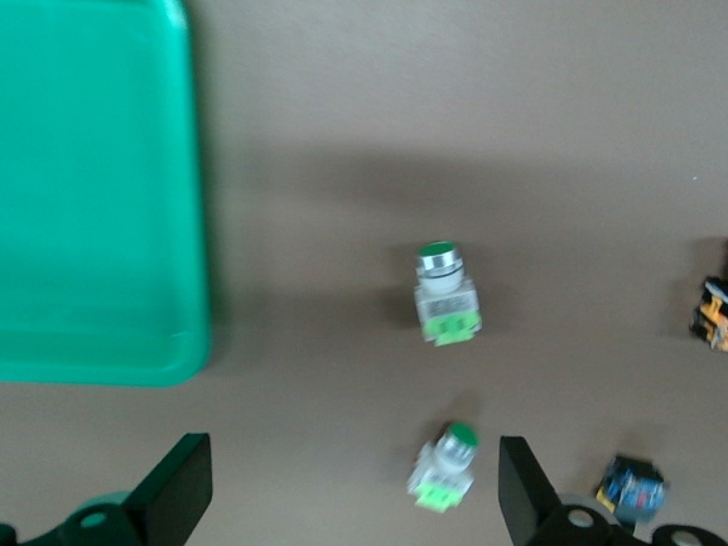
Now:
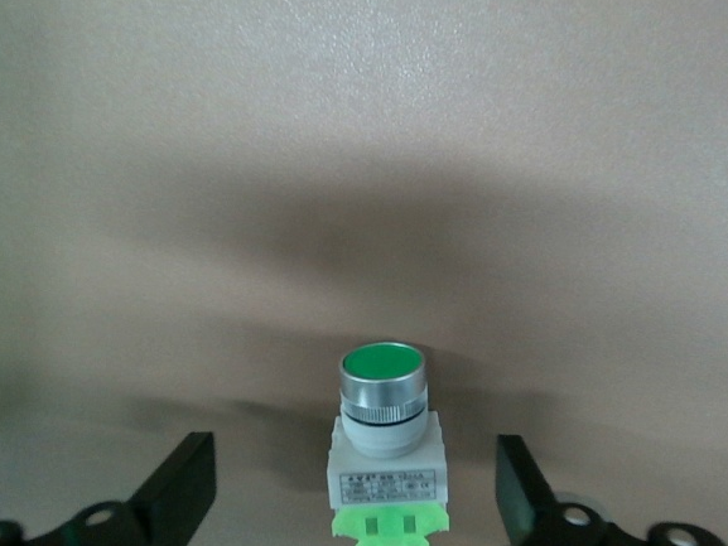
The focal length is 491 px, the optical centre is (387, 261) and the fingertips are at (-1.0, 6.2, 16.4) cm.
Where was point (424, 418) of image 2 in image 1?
[460, 272]
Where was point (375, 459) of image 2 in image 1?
[440, 295]
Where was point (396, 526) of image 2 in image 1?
[455, 326]
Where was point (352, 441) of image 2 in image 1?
[428, 288]
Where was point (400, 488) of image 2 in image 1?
[453, 306]
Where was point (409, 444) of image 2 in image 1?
[454, 285]
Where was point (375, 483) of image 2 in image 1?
[442, 305]
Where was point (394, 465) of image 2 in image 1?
[449, 296]
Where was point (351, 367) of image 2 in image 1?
[423, 253]
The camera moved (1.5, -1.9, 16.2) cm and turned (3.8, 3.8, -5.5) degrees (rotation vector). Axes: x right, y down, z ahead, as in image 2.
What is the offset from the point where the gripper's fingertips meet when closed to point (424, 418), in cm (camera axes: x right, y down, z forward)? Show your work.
Match in image 1: (460, 272)
Lens distortion: small
Corrected for the turn = (460, 272) rotated by (-3.8, -3.8, 5.5) degrees = (424, 310)
Parallax in y = 310 - 418 = -108 px
Pixels from centre = 310 - 261 = 49 px
Depth = (focal length * move down - pixels from centre * move ahead) / parallax = (491 * (-1.9) - 49 * 16.2) / (-108) = (-932.9 - 793.8) / (-108) = -1726.7 / (-108) = 16.0 cm
Right of the camera = (x - centre x) * depth / focal length = (424 - 387) * 16.0 / 491 = 1.2 cm
Down from the camera = (y - centre y) * depth / focal length = (418 - 261) * 16.0 / 491 = 5.1 cm
Offset = (right, down, depth) - fingertips = (1.2, 5.1, 16.0) - (-1.0, 6.2, 16.4) = (2.2, -1.1, -0.4) cm
Between the fingers? maybe
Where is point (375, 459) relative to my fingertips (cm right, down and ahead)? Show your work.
Match in image 1: (440, 295)
Lens distortion: small
Corrected for the turn = (440, 295) rotated by (-3.8, -3.8, 5.5) degrees = (402, 331)
Parallax in y = 331 - 459 = -128 px
Pixels from centre = 331 - 261 = 70 px
Depth = (focal length * move down - pixels from centre * move ahead) / parallax = (491 * (-1.9) - 70 * 16.2) / (-128) = (-932.9 - 1134) / (-128) = -2066.9 / (-128) = 16.1 cm
Right of the camera = (x - centre x) * depth / focal length = (375 - 387) * 16.1 / 491 = -0.4 cm
Down from the camera = (y - centre y) * depth / focal length = (459 - 261) * 16.1 / 491 = 6.5 cm
Offset = (right, down, depth) - fingertips = (-0.4, 6.5, 16.1) - (-1.0, 6.2, 16.4) = (0.6, 0.3, -0.3) cm
Between the fingers? yes
